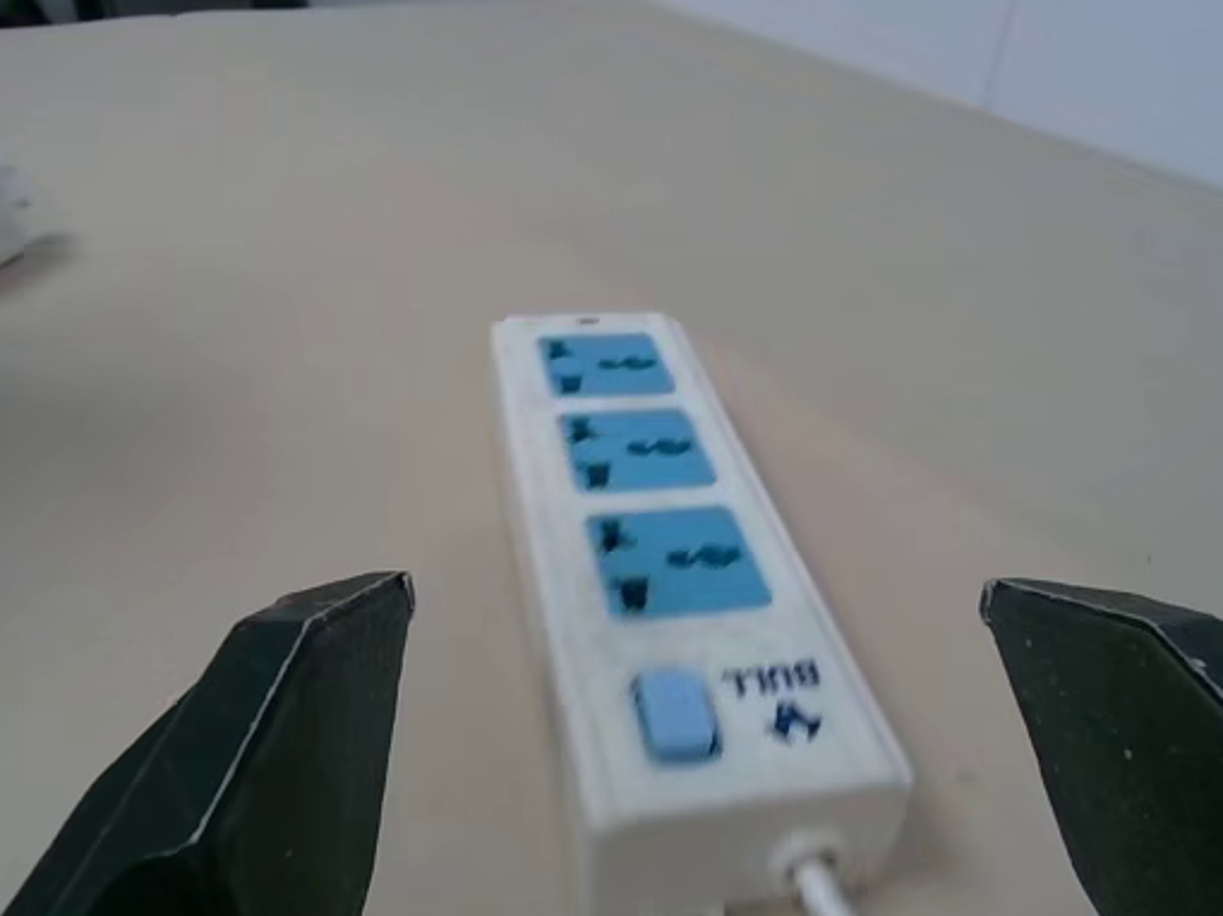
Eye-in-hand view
how far away is the power strip from the camera in this shot
Answer in m. Digits only. Answer: 0.188
How wide is the power strip from the gripper's point of view? Answer in m. Digits only. Answer: 0.055
